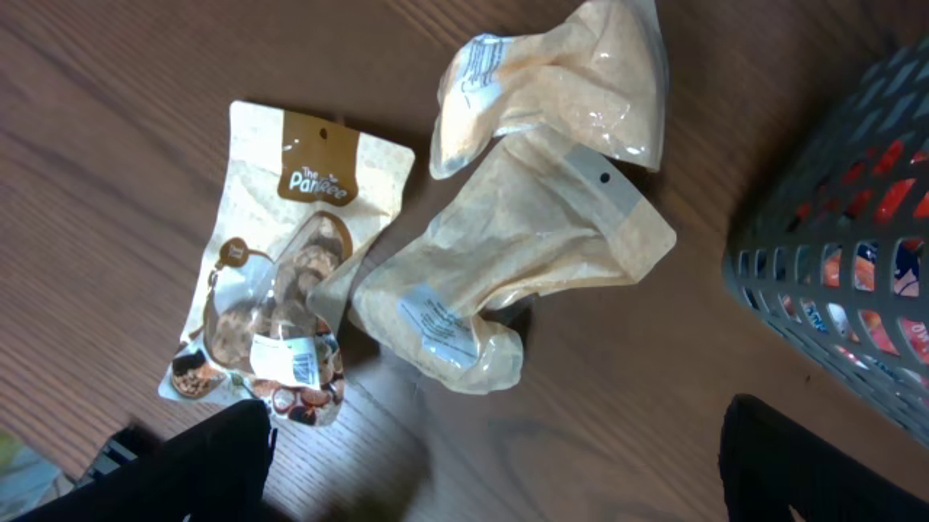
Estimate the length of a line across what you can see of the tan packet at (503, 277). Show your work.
Physical span ≈ 20.3 cm
Edges: (417, 365), (613, 167)
Apparent span = sqrt((613 - 417)^2 + (365 - 167)^2) = 279 px
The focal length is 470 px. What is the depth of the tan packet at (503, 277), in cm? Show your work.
Distance from the camera = focal length * physical span / apparent span = 470 * 20.3 / 279 = 34.2 cm
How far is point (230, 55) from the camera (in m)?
0.366
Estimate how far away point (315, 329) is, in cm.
33.1
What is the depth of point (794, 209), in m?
0.299
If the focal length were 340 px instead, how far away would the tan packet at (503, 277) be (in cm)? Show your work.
Distance from the camera = focal length * physical span / apparent span = 340 * 20.3 / 279 = 24.7 cm
